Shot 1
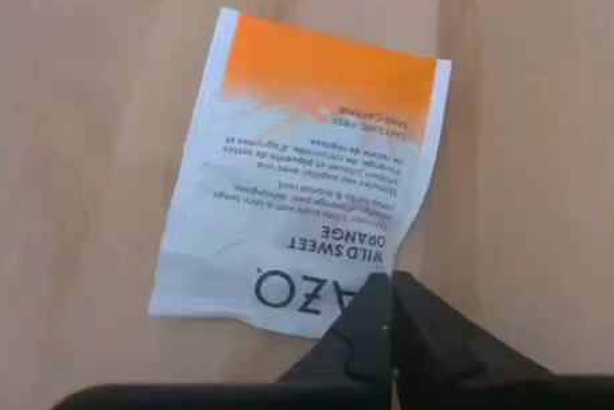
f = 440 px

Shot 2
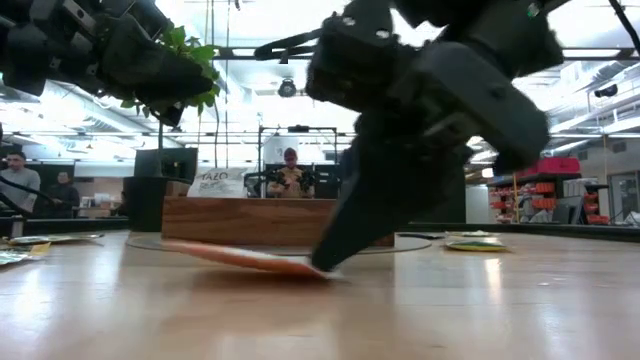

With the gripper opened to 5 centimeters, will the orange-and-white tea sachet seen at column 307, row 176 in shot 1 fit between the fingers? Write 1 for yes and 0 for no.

0

